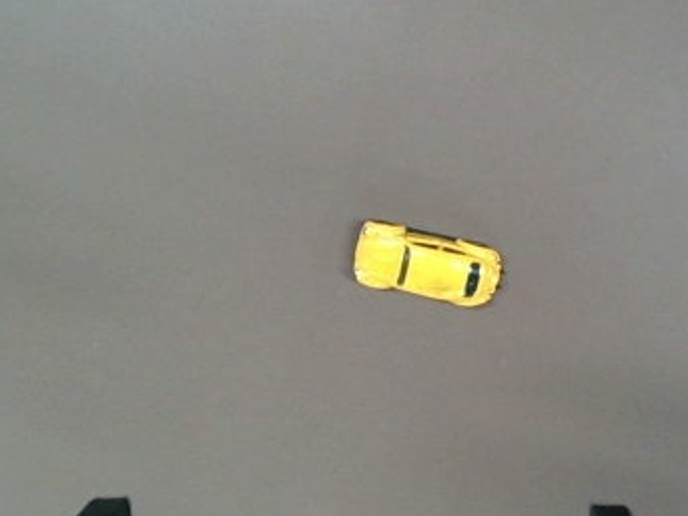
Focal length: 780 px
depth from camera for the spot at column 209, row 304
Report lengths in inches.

24.0 inches

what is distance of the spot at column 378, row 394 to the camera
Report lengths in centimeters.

60.4 centimeters

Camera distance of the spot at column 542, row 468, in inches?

23.5 inches

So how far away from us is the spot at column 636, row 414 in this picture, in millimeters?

578 millimeters

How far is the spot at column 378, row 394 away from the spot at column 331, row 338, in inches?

2.2 inches

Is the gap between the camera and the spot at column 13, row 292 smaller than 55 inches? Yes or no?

yes

